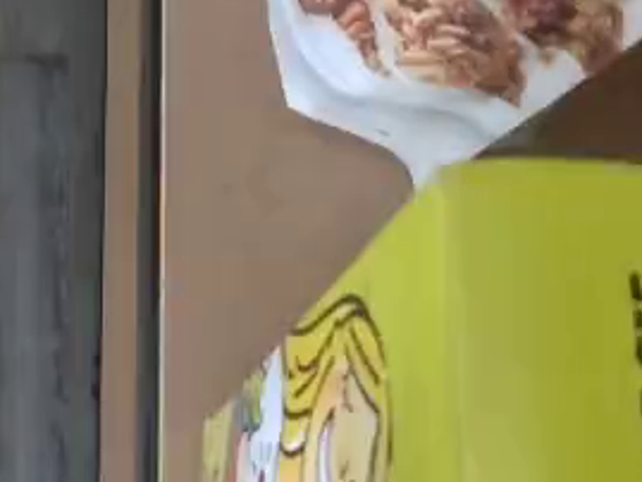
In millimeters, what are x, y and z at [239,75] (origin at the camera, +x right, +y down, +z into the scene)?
(-18, -36, 316)

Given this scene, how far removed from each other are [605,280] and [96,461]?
89.8 cm

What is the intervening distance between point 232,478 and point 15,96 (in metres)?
0.879

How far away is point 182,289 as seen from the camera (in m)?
0.299

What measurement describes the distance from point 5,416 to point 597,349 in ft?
2.980

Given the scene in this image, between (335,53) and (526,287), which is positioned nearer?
(526,287)

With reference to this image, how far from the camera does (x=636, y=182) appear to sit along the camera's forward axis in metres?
0.149

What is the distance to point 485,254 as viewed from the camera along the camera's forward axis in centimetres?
14.5

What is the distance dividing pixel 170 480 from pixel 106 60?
854mm

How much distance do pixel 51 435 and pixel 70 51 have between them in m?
0.303

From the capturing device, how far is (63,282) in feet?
3.436

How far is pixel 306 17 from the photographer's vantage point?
0.293 metres

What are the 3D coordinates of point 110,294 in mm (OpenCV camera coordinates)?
(-144, 37, 977)

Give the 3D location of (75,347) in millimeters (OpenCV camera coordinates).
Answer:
(-178, 77, 1033)

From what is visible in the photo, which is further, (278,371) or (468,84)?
(468,84)

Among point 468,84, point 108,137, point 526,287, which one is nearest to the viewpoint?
point 526,287

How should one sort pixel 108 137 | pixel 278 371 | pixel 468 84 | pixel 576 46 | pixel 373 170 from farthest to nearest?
1. pixel 108 137
2. pixel 373 170
3. pixel 468 84
4. pixel 576 46
5. pixel 278 371

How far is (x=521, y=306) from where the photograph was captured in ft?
0.471

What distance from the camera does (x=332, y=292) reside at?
0.632 feet

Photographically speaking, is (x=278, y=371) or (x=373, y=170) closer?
(x=278, y=371)

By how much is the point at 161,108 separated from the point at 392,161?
2.04 inches

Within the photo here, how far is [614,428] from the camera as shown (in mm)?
141

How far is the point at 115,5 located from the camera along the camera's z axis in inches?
41.05
